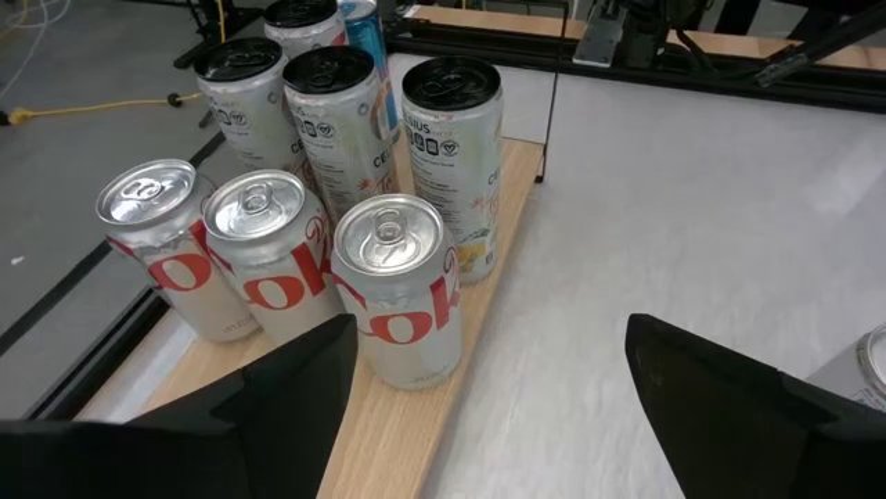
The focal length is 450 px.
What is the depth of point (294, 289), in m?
0.246
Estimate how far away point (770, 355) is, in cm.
34.3
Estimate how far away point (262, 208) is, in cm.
23.6
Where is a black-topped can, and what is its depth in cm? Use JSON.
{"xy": [453, 103], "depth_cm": 23.3}
